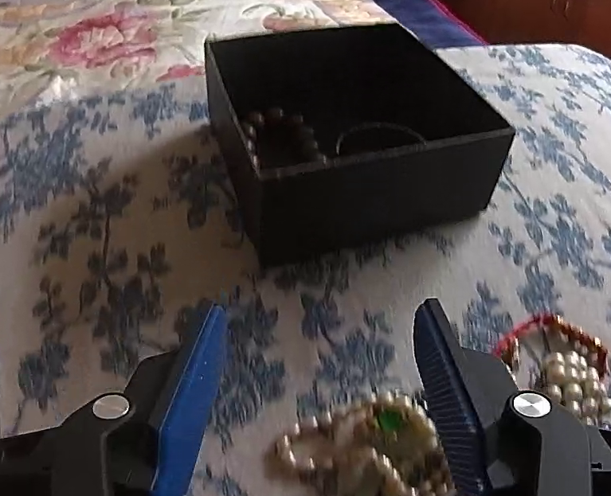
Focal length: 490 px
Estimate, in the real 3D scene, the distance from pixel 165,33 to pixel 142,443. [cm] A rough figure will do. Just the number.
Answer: 113
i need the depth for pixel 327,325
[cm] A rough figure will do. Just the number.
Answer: 21
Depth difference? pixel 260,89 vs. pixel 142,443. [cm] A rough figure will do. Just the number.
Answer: 21
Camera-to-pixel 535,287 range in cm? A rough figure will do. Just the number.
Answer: 22
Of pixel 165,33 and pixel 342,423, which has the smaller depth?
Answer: pixel 342,423
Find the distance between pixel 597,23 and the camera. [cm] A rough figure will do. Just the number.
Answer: 117
